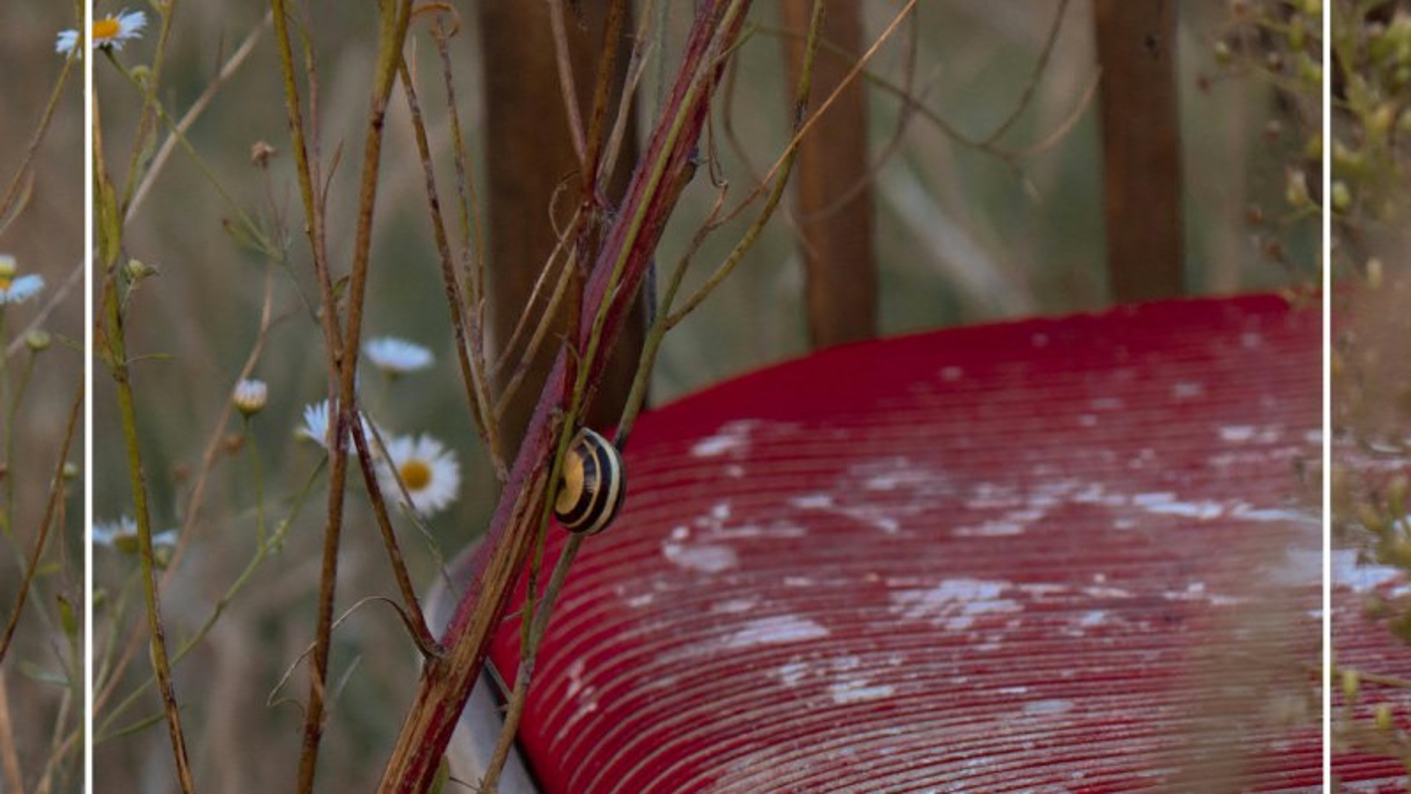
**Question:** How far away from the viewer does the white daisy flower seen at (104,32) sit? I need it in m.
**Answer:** 0.539 m from the camera.

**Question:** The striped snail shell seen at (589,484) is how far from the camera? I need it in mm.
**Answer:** Somewhere near 461 mm.

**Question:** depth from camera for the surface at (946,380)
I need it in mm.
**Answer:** Its depth is about 793 mm.

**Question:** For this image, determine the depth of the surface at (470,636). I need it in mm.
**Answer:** Somewhere near 474 mm.

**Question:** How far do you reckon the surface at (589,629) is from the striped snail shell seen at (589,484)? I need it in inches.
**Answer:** roughly 6.7 in

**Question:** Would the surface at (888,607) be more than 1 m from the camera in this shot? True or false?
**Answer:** false

